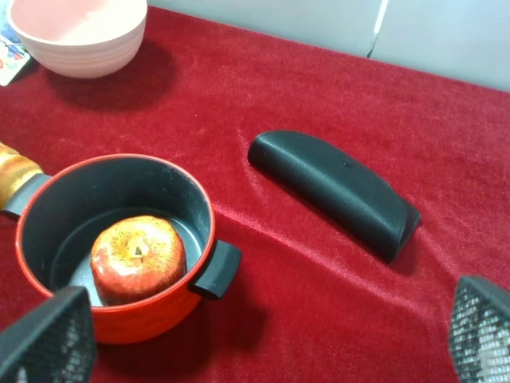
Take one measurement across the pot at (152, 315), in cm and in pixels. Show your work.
Real size ≈ 16.3 cm
Edges: (15, 240), (241, 257)
Size in pixels = √((241 - 15)² + (257 - 240)²) = 227 px
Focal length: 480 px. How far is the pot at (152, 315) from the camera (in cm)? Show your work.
Depth = focal length × real size / size in pixels = 480 × 16.3 / 227 = 34.5 cm
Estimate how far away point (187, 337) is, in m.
0.38
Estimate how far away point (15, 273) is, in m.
0.41
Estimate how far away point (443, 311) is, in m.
0.41
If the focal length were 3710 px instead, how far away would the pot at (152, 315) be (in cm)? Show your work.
Depth = focal length × real size / size in pixels = 3710 × 16.3 / 227 = 266.4 cm
